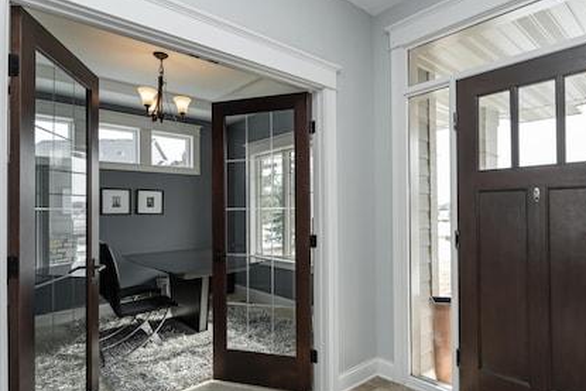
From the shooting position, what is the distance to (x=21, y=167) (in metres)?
1.71

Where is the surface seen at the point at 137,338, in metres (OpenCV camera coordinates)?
(-1.52, 1.43, 3.97)

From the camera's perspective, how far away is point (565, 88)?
1938 millimetres

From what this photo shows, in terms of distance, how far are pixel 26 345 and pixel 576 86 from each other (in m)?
2.93

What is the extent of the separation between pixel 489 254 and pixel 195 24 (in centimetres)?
217

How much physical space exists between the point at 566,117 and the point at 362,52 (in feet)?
5.14

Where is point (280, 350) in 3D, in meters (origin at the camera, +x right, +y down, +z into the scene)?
(-0.08, 1.15, 2.79)

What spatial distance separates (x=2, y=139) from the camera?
160 centimetres

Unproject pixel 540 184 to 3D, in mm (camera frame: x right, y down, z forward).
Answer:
(1419, -64, 2013)

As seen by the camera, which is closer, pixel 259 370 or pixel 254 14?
pixel 254 14

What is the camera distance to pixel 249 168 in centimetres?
291

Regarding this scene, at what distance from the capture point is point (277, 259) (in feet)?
9.27

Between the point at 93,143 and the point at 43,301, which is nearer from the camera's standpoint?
the point at 43,301

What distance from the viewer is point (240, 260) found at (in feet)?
9.56

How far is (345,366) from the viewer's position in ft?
8.94

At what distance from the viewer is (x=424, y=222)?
278 cm

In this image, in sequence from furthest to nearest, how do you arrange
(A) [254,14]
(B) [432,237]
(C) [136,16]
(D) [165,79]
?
(D) [165,79]
(B) [432,237]
(A) [254,14]
(C) [136,16]

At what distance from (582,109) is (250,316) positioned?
252cm

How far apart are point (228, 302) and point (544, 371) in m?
2.15

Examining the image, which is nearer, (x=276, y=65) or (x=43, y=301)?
(x=43, y=301)

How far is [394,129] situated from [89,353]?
245 cm

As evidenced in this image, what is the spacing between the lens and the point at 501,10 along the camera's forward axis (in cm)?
221

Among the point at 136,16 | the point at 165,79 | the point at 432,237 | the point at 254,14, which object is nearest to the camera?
the point at 136,16
